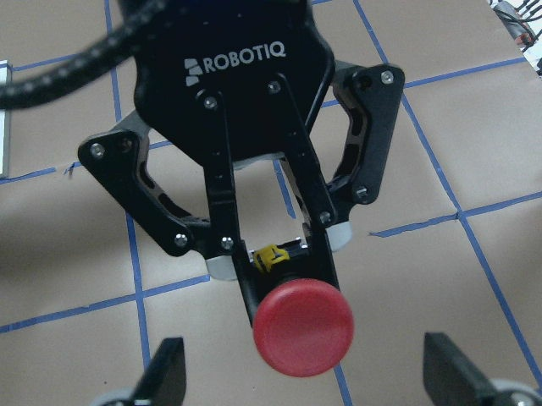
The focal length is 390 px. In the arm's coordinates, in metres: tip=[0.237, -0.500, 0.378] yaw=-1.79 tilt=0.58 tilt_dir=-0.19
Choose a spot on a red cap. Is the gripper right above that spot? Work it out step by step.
Red cap: at (303, 320)
Where the gripper would land: (301, 344)
Error right in the image ≈ 0.000 m
Error up in the image ≈ 0.007 m
Image right, in the arm's axes = (cos(yaw), sin(yaw)) = (cos(-1.79), sin(-1.79)) = (-0.217, -0.976)
Image up, in the arm's axes = (-sin(yaw), cos(yaw)) = (0.976, -0.217)
Move = error right × image right + error up × image up = 0.000 × (-0.217, -0.976) + 0.007 × (0.976, -0.217) = (0.007, -0.002) m
Goal = tip + move = (0.237, -0.500) + (0.007, -0.002) = (0.244, -0.502) m
Length of the move = √(0.007² + (-0.002)²) = 0.007 m
Lined up (within 0.02 m)? 0.007 < 0.02, so yes
